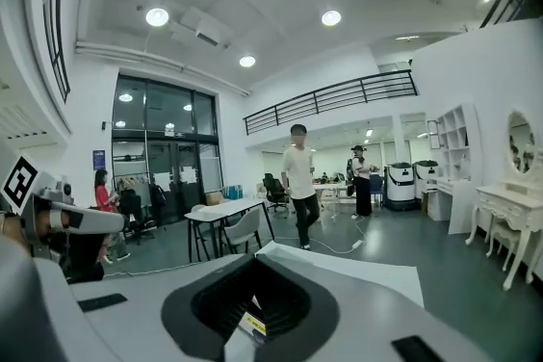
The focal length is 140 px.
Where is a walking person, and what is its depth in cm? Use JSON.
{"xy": [299, 180], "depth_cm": 193.0}
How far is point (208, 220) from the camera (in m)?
1.608
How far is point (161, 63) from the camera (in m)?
3.239
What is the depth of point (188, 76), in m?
4.206
